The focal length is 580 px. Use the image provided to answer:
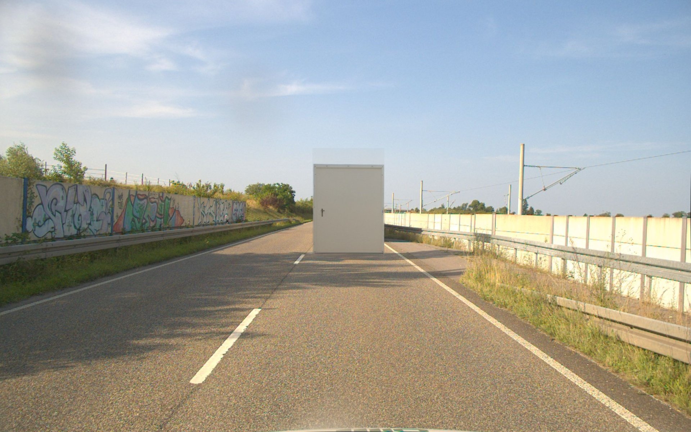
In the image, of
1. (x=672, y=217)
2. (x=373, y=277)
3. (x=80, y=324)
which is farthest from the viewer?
(x=672, y=217)

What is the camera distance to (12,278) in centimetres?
1027

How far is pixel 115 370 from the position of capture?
554 cm

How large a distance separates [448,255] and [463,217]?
118 ft

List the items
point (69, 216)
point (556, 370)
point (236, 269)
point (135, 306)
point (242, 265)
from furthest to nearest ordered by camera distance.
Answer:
1. point (69, 216)
2. point (242, 265)
3. point (236, 269)
4. point (135, 306)
5. point (556, 370)

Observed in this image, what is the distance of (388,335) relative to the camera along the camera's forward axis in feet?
23.8

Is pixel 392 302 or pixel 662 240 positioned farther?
pixel 662 240

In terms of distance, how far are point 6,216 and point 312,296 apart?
9014 mm

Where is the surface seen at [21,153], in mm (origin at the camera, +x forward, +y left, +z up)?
(32733, 18588, 3145)

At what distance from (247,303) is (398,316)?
257 centimetres

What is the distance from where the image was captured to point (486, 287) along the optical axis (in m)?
10.9

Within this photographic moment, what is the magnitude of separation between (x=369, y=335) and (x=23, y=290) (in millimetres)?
6298

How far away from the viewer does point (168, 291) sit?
10.8 m

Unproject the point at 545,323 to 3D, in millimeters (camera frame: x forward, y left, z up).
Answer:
(7711, -2574, -1401)

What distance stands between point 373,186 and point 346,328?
75.2 ft

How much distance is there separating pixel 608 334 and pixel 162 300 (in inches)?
269

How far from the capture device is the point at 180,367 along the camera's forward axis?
5687 millimetres

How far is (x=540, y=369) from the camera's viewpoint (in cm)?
575

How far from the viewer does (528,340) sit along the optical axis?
22.8 feet

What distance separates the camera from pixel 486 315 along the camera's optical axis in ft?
28.4

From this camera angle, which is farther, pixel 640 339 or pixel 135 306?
pixel 135 306

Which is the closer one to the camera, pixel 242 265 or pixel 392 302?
pixel 392 302

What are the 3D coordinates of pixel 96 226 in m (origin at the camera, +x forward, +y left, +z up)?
(19.96, 8.75, -0.45)
